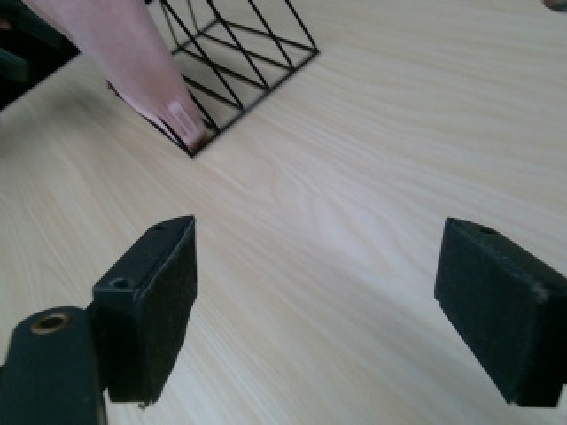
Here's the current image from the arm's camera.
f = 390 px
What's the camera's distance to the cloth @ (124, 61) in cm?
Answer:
27.9 cm
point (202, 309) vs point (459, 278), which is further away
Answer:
point (202, 309)
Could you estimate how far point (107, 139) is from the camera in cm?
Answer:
40.4 cm
